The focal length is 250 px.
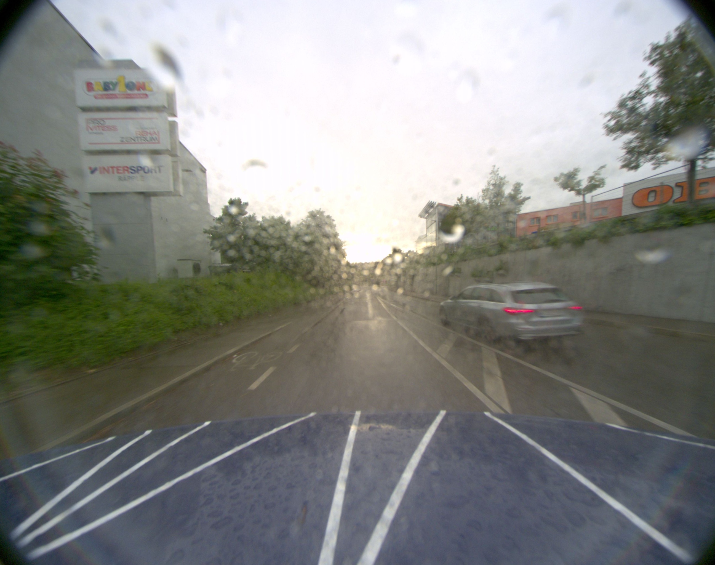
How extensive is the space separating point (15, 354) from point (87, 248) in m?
2.20

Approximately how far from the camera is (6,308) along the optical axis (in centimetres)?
437

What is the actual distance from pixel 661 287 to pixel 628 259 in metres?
1.30

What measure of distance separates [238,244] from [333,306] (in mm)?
9354

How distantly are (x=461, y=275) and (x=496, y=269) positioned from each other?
6207mm

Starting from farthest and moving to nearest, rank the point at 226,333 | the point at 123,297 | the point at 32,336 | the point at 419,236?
1. the point at 419,236
2. the point at 226,333
3. the point at 123,297
4. the point at 32,336

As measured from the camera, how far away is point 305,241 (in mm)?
31207

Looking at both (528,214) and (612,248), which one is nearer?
(612,248)

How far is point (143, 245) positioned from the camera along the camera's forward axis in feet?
30.0

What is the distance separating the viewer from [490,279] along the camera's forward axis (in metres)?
16.4

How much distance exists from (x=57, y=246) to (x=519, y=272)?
17.0 meters

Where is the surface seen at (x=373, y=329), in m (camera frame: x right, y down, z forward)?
(0.53, 1.62, 9.23)

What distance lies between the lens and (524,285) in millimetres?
13173

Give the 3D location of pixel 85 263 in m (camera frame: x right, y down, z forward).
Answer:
(-5.74, -0.45, 5.27)

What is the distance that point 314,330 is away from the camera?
9843 mm

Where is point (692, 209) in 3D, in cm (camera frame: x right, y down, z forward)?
(959, -217, 722)

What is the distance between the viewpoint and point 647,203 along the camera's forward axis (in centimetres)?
2661

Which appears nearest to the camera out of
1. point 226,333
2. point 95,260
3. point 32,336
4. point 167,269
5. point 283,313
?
point 32,336

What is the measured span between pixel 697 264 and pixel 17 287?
14925 millimetres

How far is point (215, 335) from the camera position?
811 cm

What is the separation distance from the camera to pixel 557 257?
11241mm

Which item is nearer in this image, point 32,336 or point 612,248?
point 32,336

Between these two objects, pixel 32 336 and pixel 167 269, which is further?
pixel 167 269
